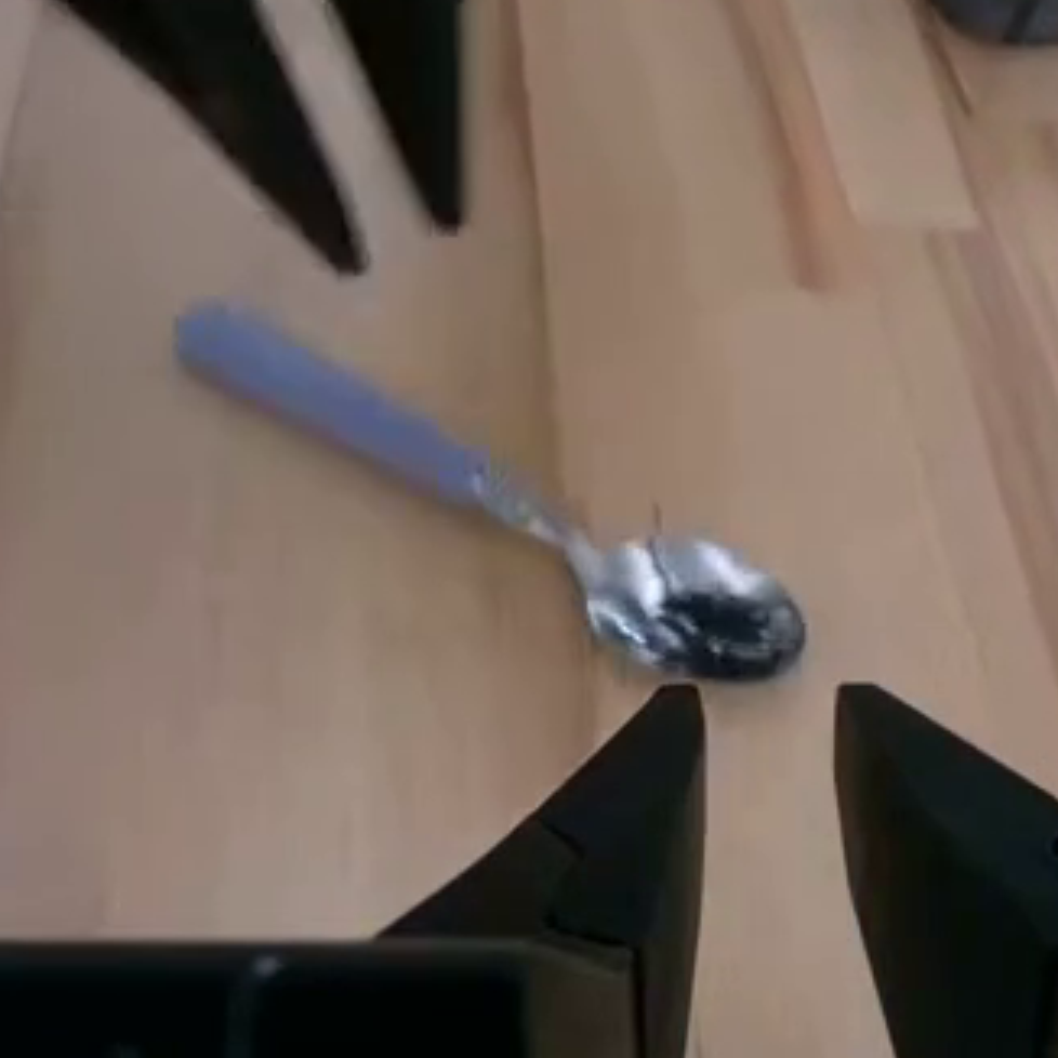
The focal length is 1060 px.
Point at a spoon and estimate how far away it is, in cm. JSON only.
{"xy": [686, 611], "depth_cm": 23.9}
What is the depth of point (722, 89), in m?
0.330
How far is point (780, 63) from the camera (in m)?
0.341
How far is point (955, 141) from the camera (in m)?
0.337
